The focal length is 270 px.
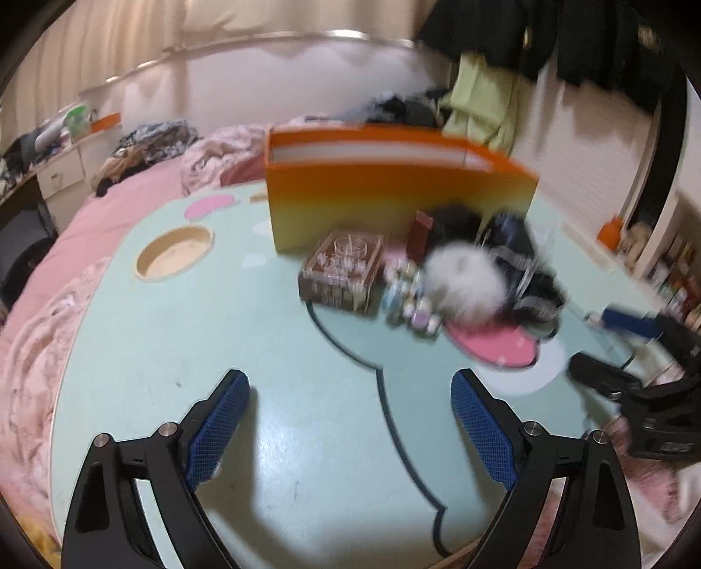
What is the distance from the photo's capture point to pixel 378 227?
0.189 meters

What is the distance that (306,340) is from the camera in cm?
13.6

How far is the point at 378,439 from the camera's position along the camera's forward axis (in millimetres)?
102

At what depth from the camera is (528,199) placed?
8.02 inches

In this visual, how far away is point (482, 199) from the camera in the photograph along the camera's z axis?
190 mm

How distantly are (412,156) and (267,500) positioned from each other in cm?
32.1

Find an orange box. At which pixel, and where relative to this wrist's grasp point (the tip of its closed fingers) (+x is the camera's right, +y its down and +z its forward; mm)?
(394, 201), offset (31, -100, 44)

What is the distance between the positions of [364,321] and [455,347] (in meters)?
0.052

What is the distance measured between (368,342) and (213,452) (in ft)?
0.300

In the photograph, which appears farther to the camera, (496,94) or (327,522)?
(496,94)

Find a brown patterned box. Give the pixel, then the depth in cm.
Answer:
(342, 272), 14.1 cm

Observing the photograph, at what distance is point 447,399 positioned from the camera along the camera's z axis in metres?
0.115

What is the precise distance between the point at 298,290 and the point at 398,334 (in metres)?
0.065

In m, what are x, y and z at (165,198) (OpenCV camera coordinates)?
(-0.568, -0.308, 0.649)

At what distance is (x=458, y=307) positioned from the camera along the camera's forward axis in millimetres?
130

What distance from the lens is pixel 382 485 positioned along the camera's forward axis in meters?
0.088

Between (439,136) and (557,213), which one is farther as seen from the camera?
(557,213)

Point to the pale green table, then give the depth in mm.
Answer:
(175,350), 124 mm

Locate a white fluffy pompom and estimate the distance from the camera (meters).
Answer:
(465, 285), 0.132 meters

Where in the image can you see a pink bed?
(88, 228)

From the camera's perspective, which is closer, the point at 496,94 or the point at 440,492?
the point at 440,492

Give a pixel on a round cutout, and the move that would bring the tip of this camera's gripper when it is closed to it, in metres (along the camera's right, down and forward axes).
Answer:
[173,258], offset (-0.143, -0.067, 0.054)

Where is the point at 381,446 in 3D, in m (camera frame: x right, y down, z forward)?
(0.013, 0.062, 0.100)
